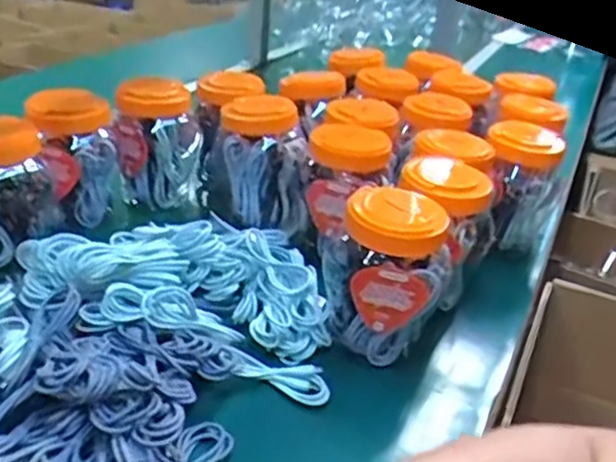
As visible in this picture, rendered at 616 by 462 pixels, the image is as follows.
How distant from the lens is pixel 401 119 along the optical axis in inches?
34.42

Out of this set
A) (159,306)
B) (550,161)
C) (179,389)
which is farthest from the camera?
(550,161)

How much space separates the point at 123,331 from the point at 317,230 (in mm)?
261

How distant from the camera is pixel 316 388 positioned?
596 millimetres

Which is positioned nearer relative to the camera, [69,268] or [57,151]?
[69,268]

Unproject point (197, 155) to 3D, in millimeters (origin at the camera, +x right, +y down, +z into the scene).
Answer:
(-160, -110, 937)

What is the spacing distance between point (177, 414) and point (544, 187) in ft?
1.878

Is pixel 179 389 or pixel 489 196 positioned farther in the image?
pixel 489 196

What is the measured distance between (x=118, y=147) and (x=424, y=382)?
47.7 cm

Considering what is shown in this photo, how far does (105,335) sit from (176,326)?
68mm

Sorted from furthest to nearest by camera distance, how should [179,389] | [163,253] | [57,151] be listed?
[57,151] > [163,253] > [179,389]

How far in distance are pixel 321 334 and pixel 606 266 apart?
121.0 centimetres

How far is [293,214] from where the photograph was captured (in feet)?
2.740

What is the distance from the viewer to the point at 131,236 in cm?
69.3

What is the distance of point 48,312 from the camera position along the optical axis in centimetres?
58.4

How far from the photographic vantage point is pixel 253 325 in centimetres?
62.1

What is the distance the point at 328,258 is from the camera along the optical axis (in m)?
0.618

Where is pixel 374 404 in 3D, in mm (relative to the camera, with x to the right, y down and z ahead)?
(64, 168, 625)

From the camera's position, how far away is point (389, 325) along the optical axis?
0.613m

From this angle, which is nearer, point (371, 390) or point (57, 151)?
point (371, 390)

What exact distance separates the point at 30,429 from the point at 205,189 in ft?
1.781

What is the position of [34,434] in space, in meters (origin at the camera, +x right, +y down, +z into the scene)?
(-0.203, 0.150, 0.479)

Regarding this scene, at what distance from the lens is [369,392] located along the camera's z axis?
629 mm
